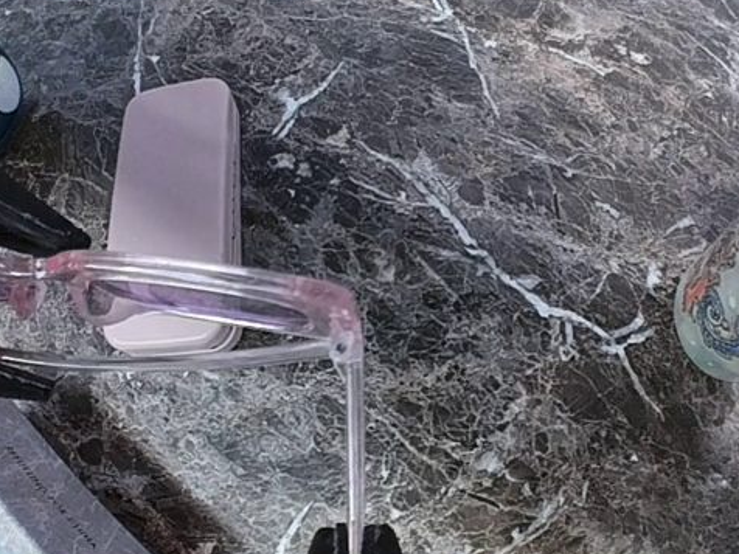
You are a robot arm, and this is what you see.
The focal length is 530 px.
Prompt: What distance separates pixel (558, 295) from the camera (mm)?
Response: 272 millimetres

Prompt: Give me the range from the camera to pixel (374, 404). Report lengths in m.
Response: 0.259 metres

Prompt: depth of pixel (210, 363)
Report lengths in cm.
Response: 26.7 centimetres

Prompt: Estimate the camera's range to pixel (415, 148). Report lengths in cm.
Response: 30.6 centimetres

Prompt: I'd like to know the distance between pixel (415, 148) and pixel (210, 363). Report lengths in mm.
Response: 168 millimetres

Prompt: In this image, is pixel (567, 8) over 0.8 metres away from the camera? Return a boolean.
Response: False

